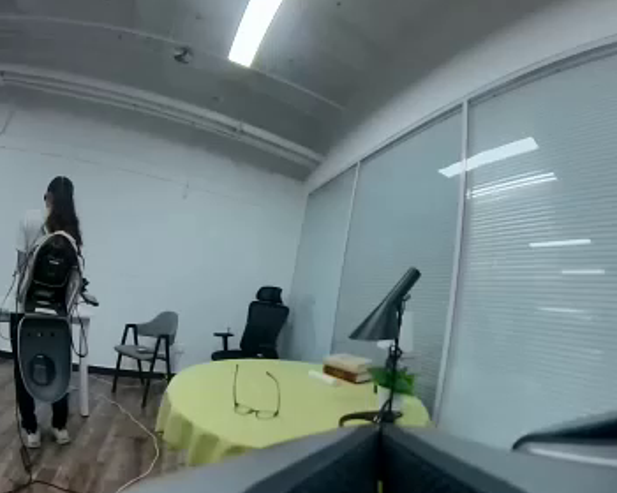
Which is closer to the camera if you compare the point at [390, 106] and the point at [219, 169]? The closer one is the point at [390, 106].
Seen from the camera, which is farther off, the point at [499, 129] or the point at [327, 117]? The point at [327, 117] is more distant.
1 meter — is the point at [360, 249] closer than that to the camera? no
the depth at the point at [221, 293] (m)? That's 3.06 meters.
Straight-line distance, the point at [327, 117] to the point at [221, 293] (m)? Estimated: 2.45 meters.
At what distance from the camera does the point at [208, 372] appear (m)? About 1.06 meters.
